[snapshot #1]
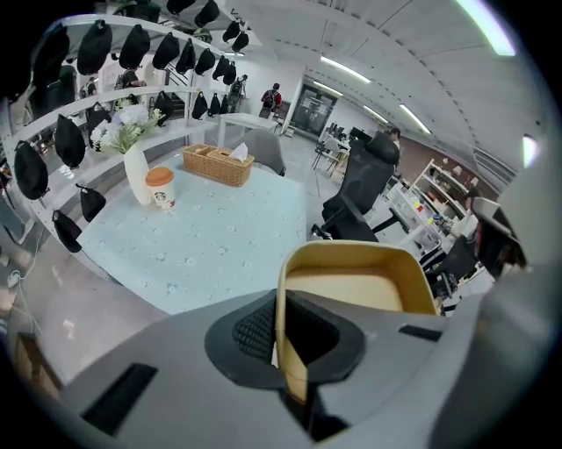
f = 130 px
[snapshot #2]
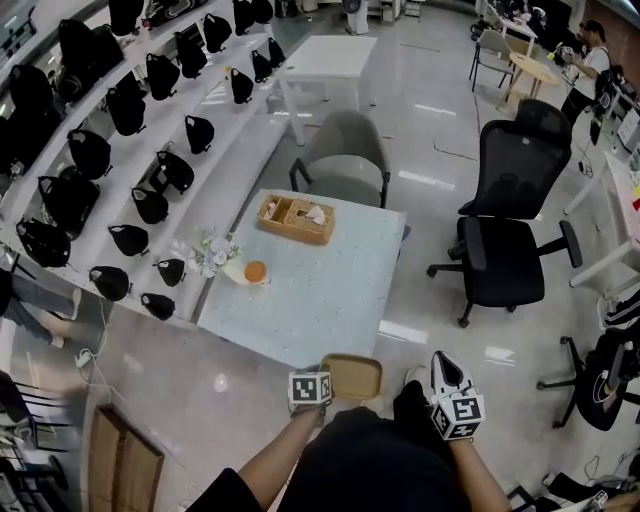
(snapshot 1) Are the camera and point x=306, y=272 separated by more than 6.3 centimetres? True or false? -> true
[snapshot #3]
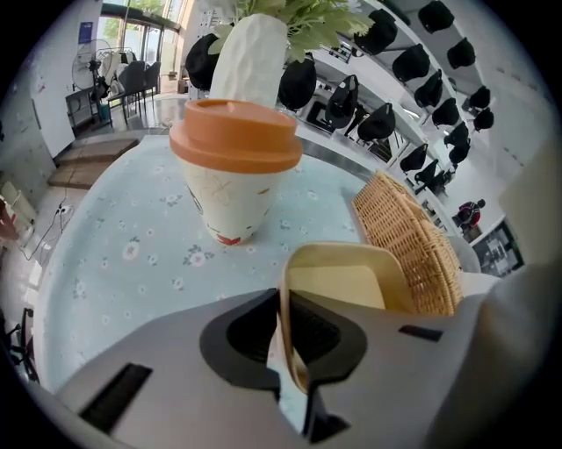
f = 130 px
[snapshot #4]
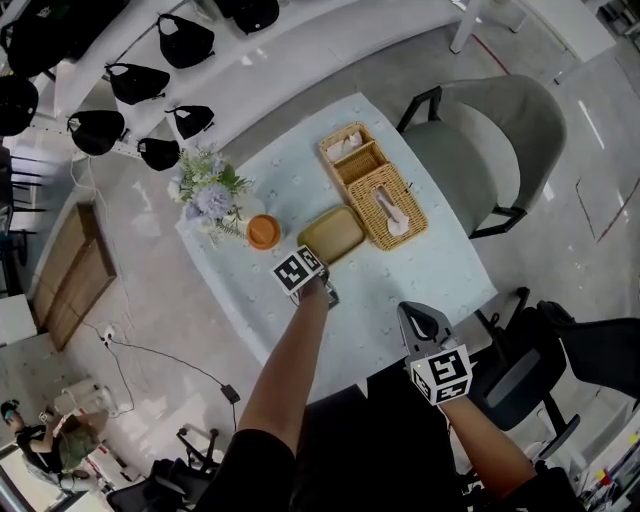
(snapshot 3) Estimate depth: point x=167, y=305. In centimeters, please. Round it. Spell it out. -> nine centimetres
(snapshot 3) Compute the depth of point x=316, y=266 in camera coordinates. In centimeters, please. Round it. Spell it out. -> fourteen centimetres
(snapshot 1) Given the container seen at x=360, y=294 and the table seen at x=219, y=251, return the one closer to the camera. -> the container
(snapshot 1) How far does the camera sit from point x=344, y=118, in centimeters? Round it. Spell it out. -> four hundred fifty-five centimetres
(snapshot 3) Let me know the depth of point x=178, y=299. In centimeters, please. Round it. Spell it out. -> nine centimetres
